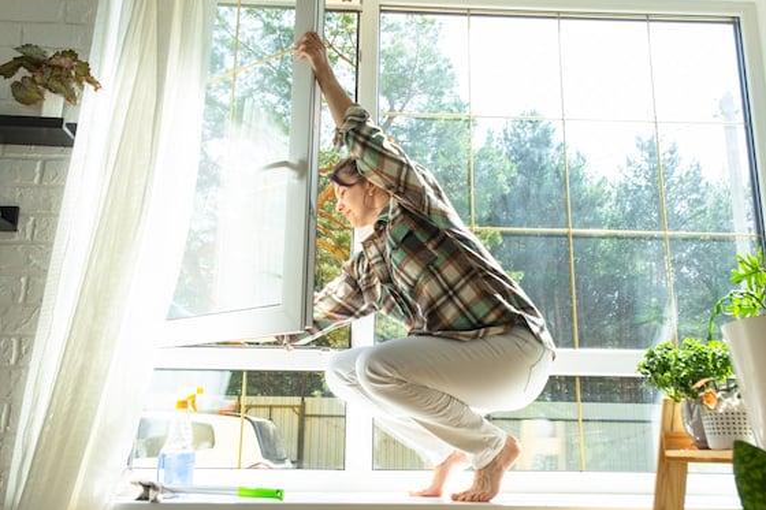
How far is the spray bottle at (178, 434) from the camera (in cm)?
194.9
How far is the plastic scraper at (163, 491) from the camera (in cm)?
181.5
